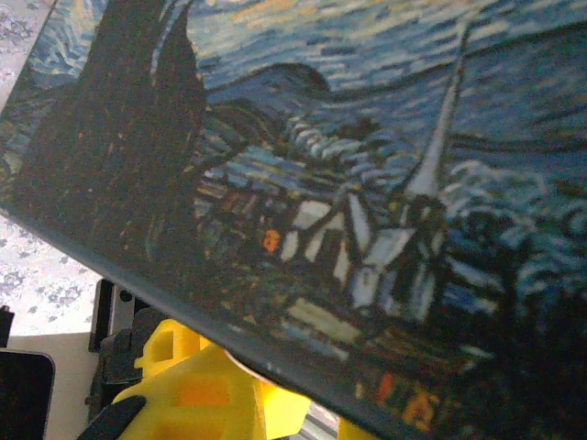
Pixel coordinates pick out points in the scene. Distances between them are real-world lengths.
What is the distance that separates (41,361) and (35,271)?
547mm

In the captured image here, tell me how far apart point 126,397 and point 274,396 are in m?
0.06

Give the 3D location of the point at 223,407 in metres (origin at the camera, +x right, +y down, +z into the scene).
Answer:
(-0.012, 0.032, 0.061)

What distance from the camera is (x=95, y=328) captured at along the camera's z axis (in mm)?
158

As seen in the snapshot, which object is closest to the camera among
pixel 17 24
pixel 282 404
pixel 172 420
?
pixel 172 420

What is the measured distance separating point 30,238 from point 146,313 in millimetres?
546

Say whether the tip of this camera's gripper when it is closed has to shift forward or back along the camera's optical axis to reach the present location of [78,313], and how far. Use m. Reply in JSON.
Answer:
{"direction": "forward", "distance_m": 0.519}

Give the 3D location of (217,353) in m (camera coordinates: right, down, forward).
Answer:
(-0.017, 0.030, 0.081)

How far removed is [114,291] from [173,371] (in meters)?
0.11

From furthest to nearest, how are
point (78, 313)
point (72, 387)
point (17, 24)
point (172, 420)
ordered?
point (78, 313), point (17, 24), point (72, 387), point (172, 420)

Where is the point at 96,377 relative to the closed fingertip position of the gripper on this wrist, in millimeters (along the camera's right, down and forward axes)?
(-81, 28, 50)

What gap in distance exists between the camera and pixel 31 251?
0.56 meters

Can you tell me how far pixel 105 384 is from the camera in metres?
0.14

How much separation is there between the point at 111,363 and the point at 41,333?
22.44 inches

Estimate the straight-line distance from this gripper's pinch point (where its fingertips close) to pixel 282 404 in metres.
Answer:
0.03

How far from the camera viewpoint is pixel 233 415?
0.06m

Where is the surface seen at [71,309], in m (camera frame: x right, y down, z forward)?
(-0.380, 0.152, 0.605)

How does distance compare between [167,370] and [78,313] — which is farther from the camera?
[78,313]

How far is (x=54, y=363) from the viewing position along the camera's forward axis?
0.422ft

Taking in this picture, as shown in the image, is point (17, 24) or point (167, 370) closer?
point (167, 370)

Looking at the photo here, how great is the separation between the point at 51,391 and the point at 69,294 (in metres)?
0.56

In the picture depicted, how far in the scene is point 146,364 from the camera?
0.428 feet

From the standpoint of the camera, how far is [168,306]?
0.220 feet

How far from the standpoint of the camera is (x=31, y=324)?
1.856ft

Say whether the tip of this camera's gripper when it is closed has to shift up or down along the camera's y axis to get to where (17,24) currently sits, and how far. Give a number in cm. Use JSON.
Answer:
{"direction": "up", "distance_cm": 32.1}

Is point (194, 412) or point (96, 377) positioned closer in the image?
point (194, 412)

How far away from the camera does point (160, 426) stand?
0.06 m
